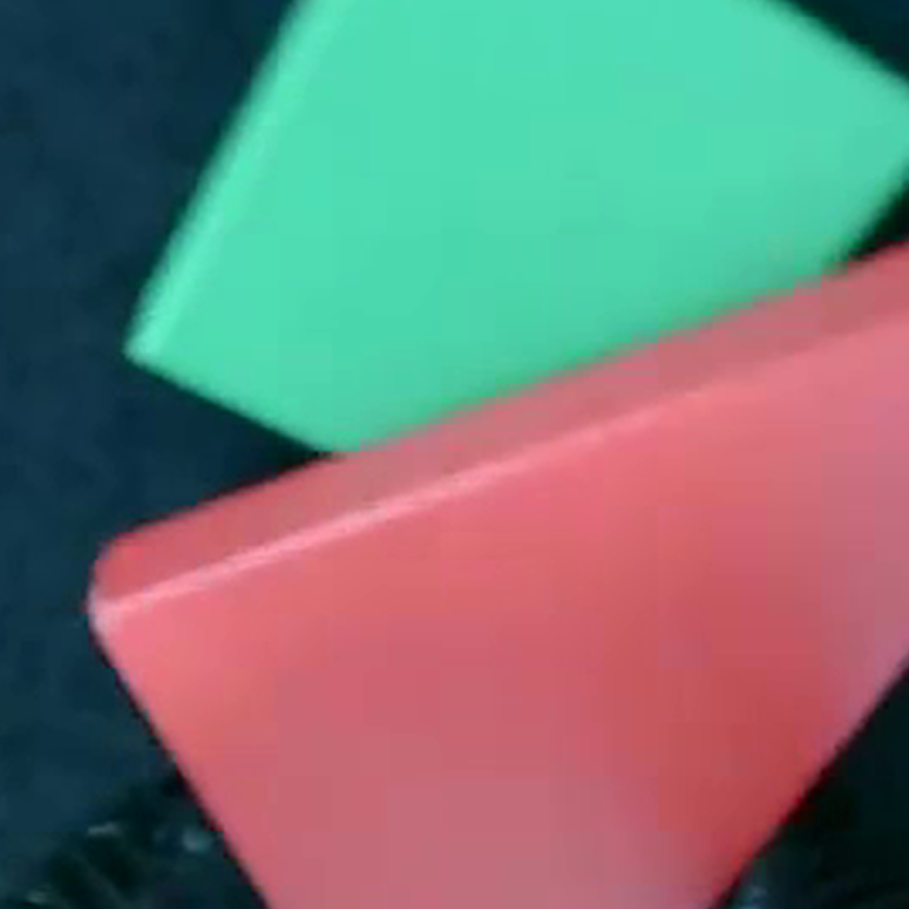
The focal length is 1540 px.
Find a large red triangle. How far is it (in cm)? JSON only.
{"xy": [496, 680], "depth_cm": 10.4}
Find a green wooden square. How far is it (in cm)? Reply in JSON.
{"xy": [534, 137], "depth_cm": 9.1}
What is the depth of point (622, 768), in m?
0.11
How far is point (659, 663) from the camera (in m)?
0.10
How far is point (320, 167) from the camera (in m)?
0.09
